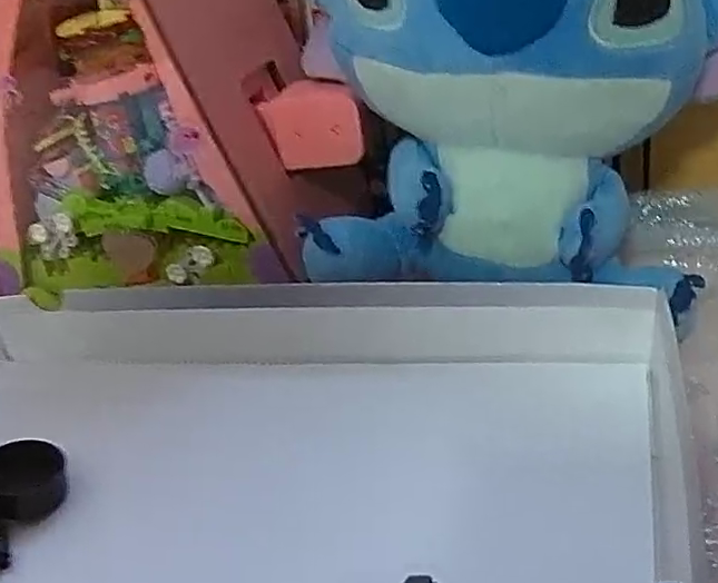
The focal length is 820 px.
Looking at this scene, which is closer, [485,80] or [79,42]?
[485,80]

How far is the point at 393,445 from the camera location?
0.916 feet

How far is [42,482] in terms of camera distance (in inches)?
10.51

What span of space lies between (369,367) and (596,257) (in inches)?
3.87

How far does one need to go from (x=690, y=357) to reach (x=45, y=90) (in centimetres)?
31.6

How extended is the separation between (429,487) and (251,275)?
15.0 cm

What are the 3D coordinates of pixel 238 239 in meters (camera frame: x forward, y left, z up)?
(0.368, 0.054, 0.023)

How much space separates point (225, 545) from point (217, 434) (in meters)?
0.058

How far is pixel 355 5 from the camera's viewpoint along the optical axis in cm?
31.9

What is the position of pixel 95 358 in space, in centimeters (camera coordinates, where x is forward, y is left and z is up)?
(35.7, 11.9, -2.7)

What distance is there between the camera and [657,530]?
0.221m

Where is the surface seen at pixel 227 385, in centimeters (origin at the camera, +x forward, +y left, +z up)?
(32.7, 5.3, -3.6)

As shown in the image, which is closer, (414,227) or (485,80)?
(485,80)

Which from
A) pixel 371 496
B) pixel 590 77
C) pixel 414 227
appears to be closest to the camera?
pixel 371 496

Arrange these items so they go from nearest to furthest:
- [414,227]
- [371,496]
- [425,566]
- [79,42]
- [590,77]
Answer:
[425,566] < [371,496] < [590,77] < [414,227] < [79,42]

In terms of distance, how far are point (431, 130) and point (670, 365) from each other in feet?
0.428

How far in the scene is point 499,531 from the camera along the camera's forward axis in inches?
9.24

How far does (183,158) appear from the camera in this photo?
35.7 centimetres

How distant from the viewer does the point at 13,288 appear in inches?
16.28

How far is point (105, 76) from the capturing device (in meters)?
0.363

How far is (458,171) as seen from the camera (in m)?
0.321

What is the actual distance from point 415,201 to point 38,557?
0.632 ft
